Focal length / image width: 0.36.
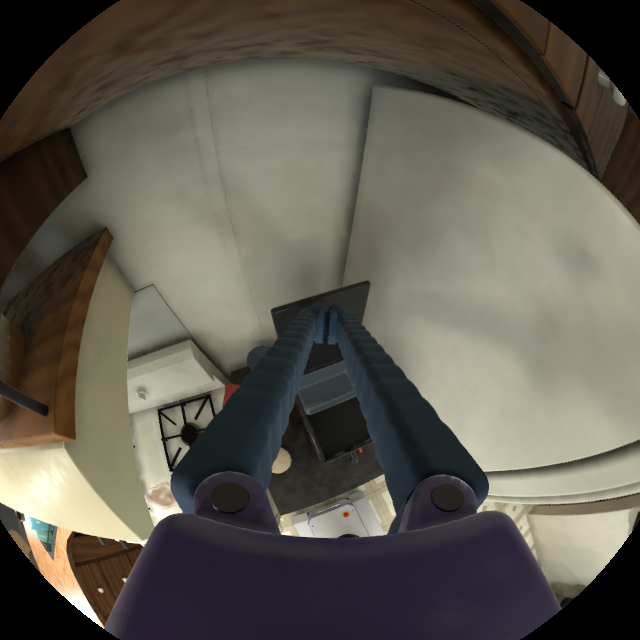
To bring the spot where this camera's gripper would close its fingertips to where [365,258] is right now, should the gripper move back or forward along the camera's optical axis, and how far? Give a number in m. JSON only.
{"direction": "forward", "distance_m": 0.162}

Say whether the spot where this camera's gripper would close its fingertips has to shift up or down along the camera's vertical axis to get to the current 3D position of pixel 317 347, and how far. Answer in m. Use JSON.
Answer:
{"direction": "down", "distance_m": 0.051}

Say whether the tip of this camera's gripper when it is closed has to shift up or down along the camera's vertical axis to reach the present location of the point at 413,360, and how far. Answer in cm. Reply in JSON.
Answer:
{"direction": "down", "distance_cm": 7.5}

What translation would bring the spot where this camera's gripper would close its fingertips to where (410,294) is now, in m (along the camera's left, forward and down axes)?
(-0.145, 0.059, -0.046)

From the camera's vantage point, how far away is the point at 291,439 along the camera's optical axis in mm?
679

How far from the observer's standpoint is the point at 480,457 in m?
0.264

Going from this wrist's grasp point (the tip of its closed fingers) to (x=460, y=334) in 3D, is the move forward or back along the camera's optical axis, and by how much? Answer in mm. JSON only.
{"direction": "back", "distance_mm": 27}

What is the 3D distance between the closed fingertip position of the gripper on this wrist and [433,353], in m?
0.194

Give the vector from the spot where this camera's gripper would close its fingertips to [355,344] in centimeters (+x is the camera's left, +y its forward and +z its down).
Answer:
(-2.0, -12.7, 1.6)

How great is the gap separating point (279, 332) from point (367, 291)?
6.37 inches

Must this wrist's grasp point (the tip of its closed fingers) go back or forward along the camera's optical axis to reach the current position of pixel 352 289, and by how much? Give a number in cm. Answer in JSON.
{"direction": "forward", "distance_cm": 5.5}

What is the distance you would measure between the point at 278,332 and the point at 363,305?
0.158 metres

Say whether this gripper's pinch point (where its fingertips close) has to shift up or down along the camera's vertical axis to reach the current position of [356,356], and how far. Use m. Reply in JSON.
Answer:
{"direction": "down", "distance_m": 0.023}

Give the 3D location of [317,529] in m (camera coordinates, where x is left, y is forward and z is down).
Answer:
(0.015, 0.932, 1.226)

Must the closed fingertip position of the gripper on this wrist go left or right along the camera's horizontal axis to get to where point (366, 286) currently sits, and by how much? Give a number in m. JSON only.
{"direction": "right", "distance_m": 0.068}

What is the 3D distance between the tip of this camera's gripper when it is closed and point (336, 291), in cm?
7.1

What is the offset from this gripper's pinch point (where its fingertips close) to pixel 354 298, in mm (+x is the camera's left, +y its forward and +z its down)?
(-50, 74, -39)

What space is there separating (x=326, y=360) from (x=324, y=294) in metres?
0.206

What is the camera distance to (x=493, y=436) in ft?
0.774

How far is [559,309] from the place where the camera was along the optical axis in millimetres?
128
